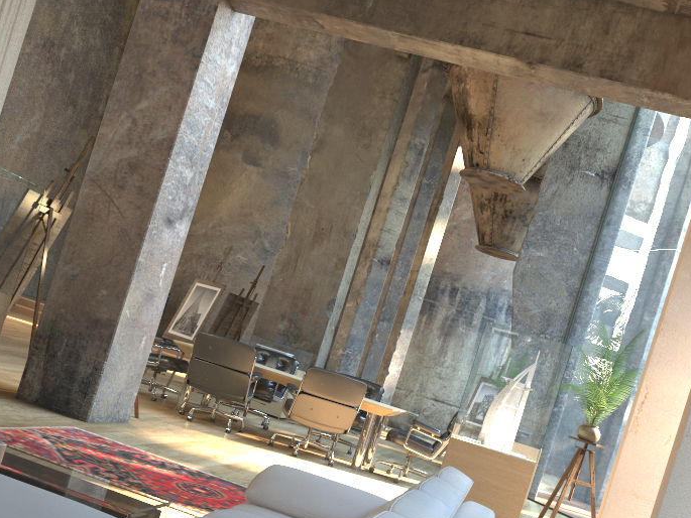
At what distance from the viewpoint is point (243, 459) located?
7.04 meters

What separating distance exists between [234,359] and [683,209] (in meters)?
21.0

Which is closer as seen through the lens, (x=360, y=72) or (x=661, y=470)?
(x=661, y=470)

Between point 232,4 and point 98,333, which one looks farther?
point 232,4

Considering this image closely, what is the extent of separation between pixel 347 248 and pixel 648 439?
812 cm

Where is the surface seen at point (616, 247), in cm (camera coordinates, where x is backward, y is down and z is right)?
(-4423, -54, 1341)

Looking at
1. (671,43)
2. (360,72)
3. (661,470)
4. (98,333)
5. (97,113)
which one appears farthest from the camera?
(97,113)

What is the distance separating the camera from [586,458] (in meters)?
42.9

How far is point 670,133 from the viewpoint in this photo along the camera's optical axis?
46.1 metres

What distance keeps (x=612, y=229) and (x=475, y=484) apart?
20046 millimetres

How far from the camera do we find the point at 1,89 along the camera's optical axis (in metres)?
18.0

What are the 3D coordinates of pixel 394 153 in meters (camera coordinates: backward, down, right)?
(-12.85, -1.47, 0.70)

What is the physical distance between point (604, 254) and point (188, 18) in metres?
18.6

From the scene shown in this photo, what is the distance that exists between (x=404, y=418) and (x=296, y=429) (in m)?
8.33

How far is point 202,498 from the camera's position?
486 centimetres

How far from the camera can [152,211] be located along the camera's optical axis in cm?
661

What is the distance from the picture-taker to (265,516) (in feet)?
9.99

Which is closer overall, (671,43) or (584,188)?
(671,43)

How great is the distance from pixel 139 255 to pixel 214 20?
182 cm

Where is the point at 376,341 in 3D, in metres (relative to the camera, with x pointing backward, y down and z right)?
(-14.16, 1.32, 0.50)

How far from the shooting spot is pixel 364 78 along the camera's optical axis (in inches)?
548

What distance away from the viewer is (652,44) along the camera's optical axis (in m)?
6.13

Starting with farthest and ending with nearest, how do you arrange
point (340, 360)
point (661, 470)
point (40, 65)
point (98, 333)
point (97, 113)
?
point (97, 113), point (40, 65), point (340, 360), point (98, 333), point (661, 470)
